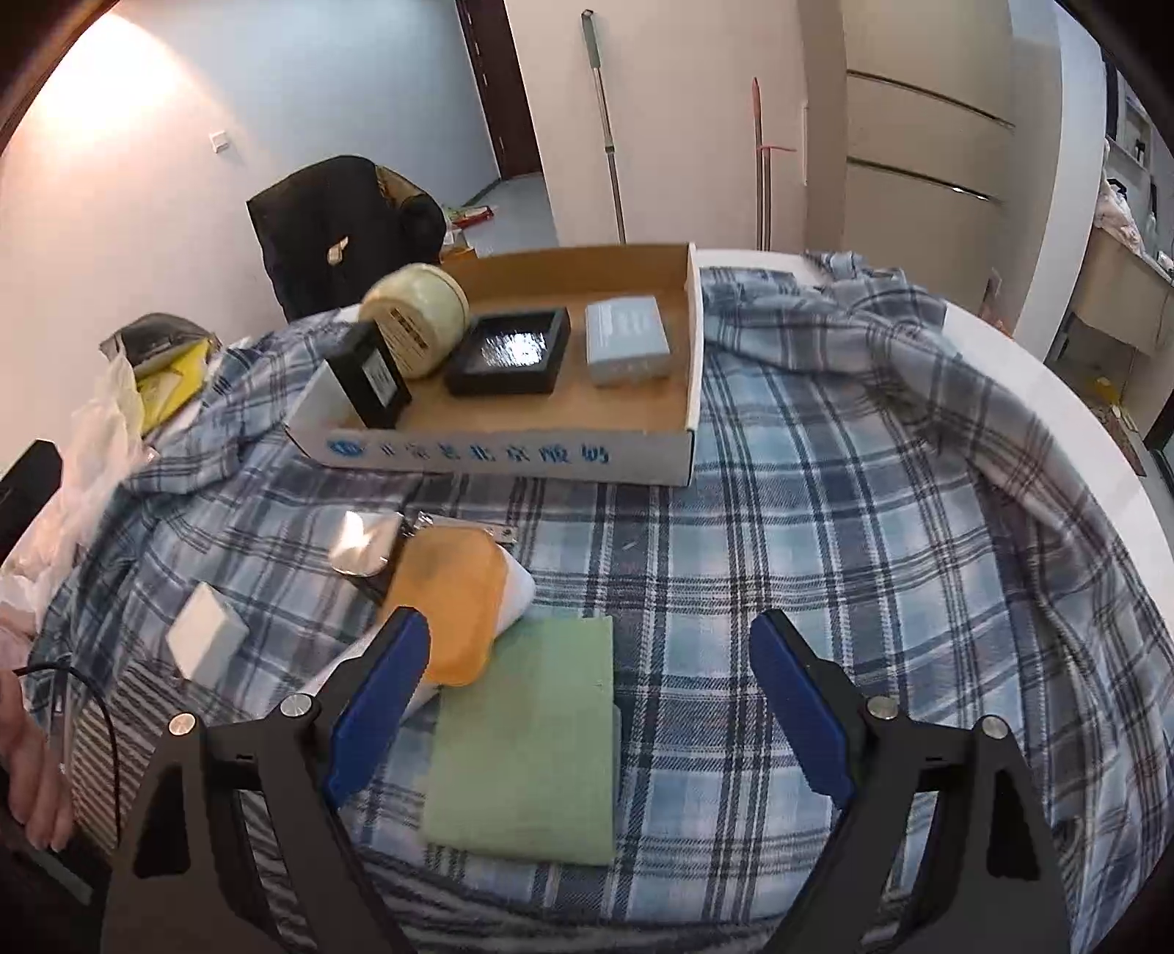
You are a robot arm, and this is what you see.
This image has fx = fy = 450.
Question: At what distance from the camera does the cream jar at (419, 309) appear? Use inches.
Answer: ~9.6 in

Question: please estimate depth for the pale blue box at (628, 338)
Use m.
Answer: ~0.251 m

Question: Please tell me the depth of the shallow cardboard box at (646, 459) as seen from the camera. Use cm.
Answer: ~19.7 cm

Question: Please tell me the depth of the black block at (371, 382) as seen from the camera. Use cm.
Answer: ~23.7 cm

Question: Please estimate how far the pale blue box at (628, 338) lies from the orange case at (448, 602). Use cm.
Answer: ~17.8 cm

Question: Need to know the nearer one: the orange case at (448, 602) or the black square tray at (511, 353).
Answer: The orange case

